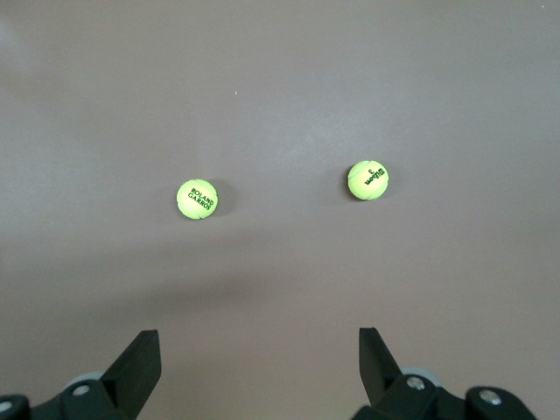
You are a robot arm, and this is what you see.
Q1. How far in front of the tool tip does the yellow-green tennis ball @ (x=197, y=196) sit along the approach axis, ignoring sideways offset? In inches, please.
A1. Around 15.7 in to go.

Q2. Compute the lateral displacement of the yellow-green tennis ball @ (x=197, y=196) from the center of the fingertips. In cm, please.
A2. 12.4 cm left to line up with the yellow-green tennis ball @ (x=197, y=196).

